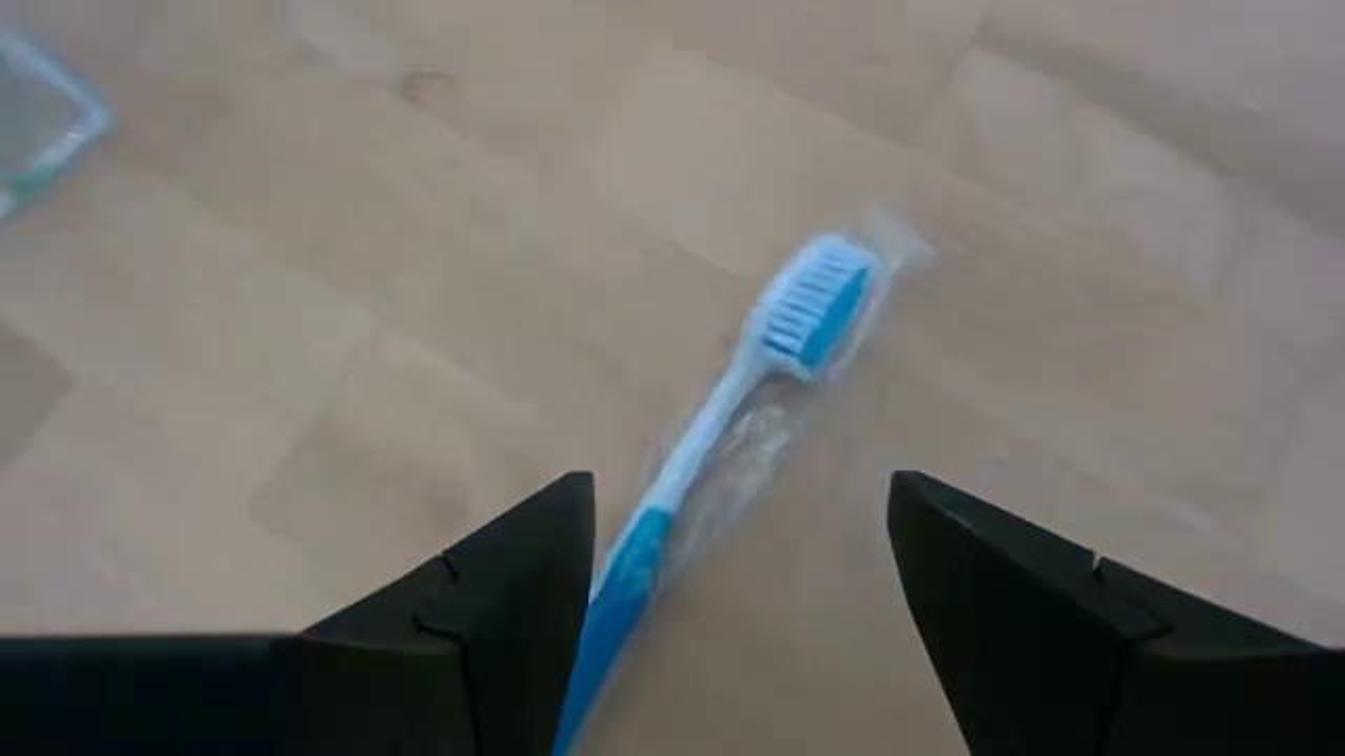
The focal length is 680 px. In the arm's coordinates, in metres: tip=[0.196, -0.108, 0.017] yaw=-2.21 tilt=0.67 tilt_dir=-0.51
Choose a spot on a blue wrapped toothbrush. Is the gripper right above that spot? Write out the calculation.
Blue wrapped toothbrush: pixel (726, 429)
Spot straight below the gripper: (743, 512)
Error right in the picture ~ -0.003 m
Error up in the picture ~ 0.015 m
Picture right, in the arm's axes = (cos(yaw), sin(yaw)) = (cos(-2.21), sin(-2.21)) = (-0.597, -0.803)
Picture up, in the arm's axes = (-sin(yaw), cos(yaw)) = (0.803, -0.597)
Move = error right * picture right + error up * picture up = -0.003 * (-0.597, -0.803) + 0.015 * (0.803, -0.597) = (0.014, -0.007) m
New position = tip + move = (0.196, -0.108) + (0.014, -0.007) = (0.210, -0.115) m
Length of the move = sqrt(0.014**2 + (-0.007)**2) = 0.016 m
Lined up (within 0.02 m)? 0.016 < 0.02, so yes
